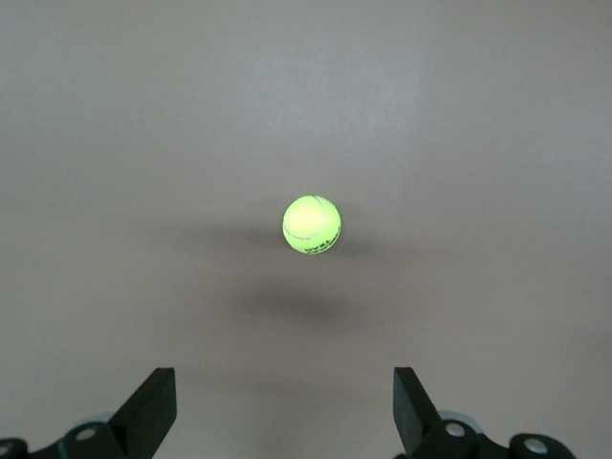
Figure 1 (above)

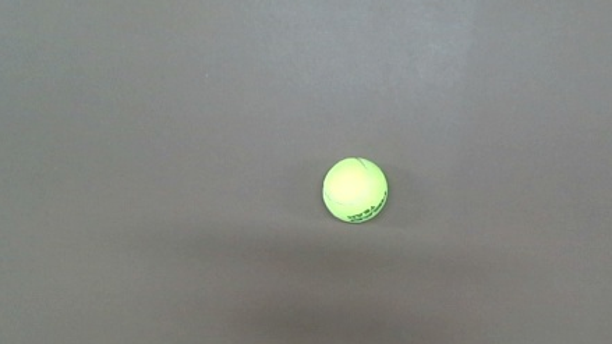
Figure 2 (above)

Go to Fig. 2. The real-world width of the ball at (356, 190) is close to 0.066 m.
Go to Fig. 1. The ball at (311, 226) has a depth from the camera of 0.402 m.
